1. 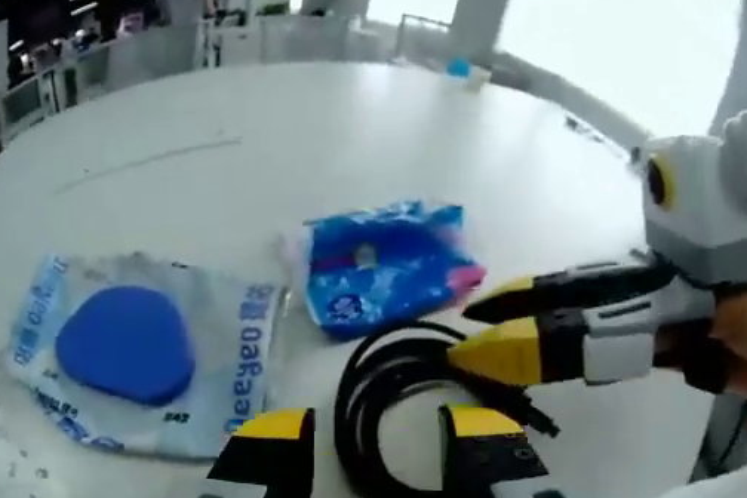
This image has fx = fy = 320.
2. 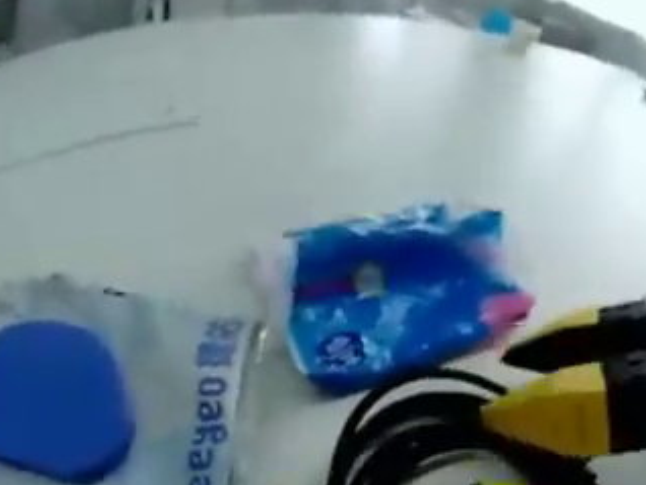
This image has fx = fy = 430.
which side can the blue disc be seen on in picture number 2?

left

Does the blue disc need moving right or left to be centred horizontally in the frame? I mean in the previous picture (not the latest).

right

